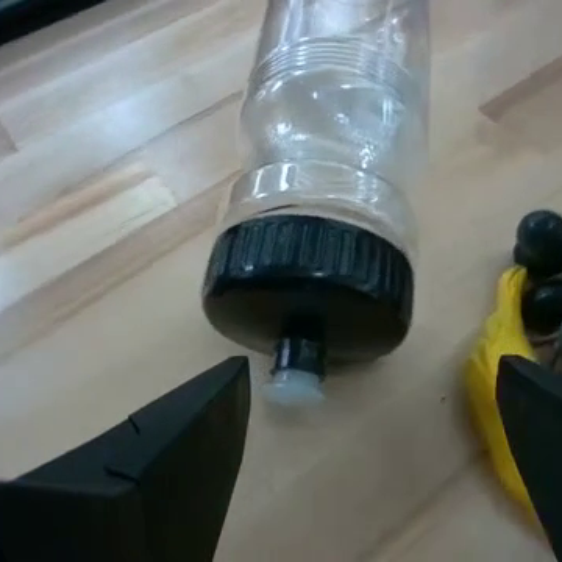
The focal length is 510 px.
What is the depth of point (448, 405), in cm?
17.9
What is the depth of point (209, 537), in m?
0.082
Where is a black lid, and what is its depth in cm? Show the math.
Position in the image: (308, 283)
Edge pixels: (207, 276), (411, 312)
Size in the image = √((411 - 207)² + (312 - 276)²) = 207 px
True size ≈ 6.0 cm
Depth = focal length × true size / size in the image = 510 × 6.0 / 207 = 14.8 cm
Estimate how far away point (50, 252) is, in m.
0.224
